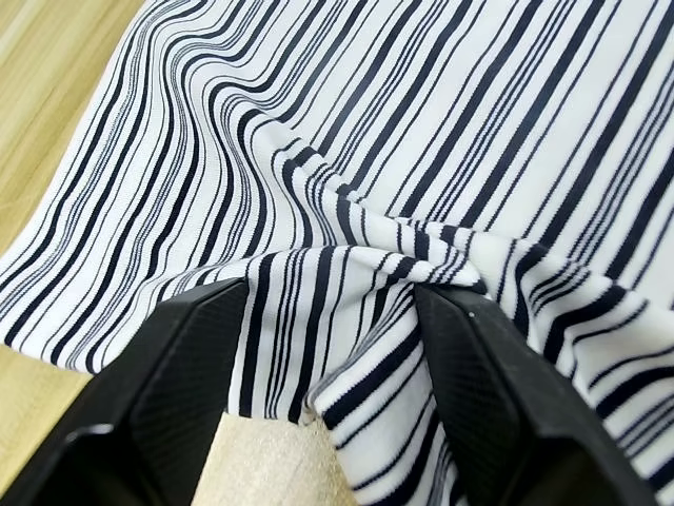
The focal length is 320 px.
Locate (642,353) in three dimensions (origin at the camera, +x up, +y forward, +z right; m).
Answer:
(-0.018, 0.069, 0.065)

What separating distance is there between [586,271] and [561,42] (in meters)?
0.08

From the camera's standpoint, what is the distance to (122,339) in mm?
117

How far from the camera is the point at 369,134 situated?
0.11m

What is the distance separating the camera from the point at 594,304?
0.07 metres

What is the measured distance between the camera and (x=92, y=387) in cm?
5.2

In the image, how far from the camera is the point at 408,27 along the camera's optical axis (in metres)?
0.12

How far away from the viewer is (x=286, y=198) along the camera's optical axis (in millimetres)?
115

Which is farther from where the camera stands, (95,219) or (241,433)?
(95,219)

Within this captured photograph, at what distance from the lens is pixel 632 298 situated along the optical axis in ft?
0.23

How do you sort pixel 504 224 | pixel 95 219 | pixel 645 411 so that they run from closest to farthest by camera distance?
pixel 645 411
pixel 504 224
pixel 95 219

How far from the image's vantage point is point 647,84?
89 mm

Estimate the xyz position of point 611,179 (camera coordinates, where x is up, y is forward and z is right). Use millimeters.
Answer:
(25, 87, 74)

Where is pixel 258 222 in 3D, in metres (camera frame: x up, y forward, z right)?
(0.018, 0.116, -0.030)

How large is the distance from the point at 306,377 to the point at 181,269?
6.4 cm

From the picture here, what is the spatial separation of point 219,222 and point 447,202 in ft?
0.27

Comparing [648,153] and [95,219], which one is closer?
[648,153]

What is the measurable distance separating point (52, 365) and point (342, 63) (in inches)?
6.65

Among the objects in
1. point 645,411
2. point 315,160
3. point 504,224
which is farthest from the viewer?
point 315,160

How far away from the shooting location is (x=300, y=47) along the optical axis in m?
0.13

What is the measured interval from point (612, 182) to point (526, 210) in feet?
0.07

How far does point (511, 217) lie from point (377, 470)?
77 mm

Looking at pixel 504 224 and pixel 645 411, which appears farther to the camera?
pixel 504 224
